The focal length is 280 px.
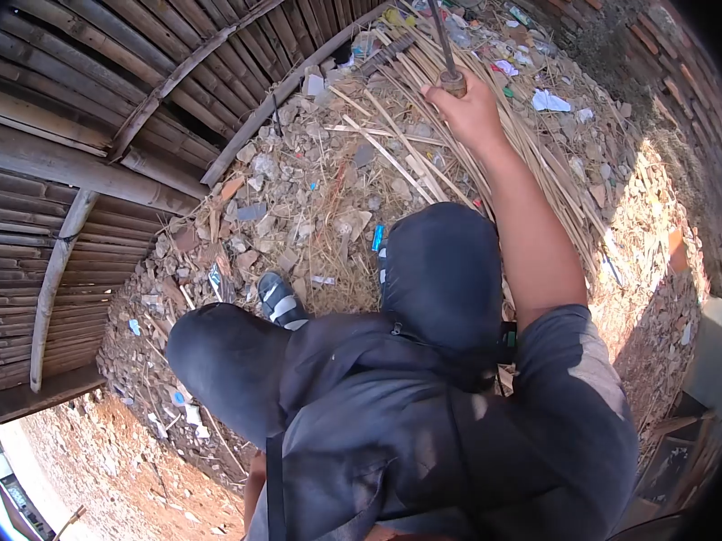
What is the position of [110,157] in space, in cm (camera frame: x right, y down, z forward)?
(-53.1, -24.5, 37.2)

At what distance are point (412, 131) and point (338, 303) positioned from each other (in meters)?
0.533

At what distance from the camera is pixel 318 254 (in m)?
0.714

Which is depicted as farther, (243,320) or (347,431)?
(243,320)

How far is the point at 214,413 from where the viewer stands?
14.14 inches

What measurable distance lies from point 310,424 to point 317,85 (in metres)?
0.865

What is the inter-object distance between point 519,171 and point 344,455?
36.7cm

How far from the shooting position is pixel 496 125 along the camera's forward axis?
26.8cm

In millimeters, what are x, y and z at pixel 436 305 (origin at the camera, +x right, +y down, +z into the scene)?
(103, 47, 366)

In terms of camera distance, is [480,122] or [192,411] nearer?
[480,122]

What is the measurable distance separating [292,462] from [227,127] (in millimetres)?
811

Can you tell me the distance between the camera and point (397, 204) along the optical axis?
2.478 ft

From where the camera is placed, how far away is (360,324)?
0.366 metres

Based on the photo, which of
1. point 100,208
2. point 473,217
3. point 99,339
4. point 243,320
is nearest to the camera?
point 473,217

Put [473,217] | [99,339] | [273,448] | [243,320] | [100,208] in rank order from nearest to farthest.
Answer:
[273,448] < [473,217] < [243,320] < [100,208] < [99,339]

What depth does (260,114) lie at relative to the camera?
67.0 cm

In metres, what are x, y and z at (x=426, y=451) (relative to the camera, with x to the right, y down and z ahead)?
(0.060, 0.159, 0.202)

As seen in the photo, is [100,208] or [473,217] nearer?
[473,217]

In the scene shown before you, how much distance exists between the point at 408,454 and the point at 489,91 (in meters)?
0.403

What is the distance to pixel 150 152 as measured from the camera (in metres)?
0.476

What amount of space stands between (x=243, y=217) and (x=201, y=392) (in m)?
0.524

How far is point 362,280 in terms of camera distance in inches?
29.36

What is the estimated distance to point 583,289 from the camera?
0.266 metres
